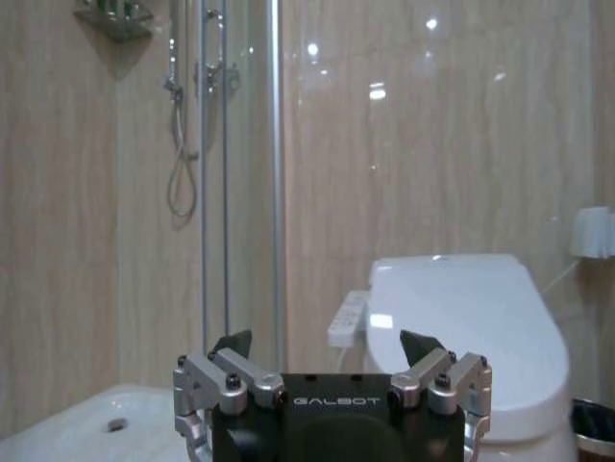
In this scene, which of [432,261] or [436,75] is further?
[436,75]

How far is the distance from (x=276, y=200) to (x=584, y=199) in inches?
43.29

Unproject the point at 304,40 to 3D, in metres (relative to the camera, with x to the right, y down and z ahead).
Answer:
(-0.027, -0.625, 1.327)

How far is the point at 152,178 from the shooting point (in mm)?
1515

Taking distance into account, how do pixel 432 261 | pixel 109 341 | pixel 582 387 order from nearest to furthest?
1. pixel 432 261
2. pixel 582 387
3. pixel 109 341

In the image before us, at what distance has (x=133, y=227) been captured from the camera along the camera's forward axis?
1535mm

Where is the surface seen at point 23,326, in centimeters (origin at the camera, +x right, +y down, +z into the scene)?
(-107.1, 24.9, 116.7)

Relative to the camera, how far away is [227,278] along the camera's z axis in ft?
3.15

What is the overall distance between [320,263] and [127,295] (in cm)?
98.2

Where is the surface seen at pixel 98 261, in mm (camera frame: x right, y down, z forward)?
(-993, 82, 1462)

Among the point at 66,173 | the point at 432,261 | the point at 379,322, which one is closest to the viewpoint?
the point at 379,322

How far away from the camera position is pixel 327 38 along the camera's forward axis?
1300mm

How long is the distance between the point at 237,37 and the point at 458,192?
88.8cm

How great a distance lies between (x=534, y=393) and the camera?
48.9cm

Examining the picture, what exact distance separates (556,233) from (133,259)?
1.78 m

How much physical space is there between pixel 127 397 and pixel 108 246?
1.784 ft

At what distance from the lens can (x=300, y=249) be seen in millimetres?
1317

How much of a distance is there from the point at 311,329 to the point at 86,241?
1.06m

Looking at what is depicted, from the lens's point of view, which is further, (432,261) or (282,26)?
(282,26)

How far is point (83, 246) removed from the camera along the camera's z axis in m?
1.40

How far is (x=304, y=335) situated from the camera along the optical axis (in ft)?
4.29

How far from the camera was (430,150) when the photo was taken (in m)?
1.19

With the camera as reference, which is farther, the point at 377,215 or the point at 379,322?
the point at 377,215
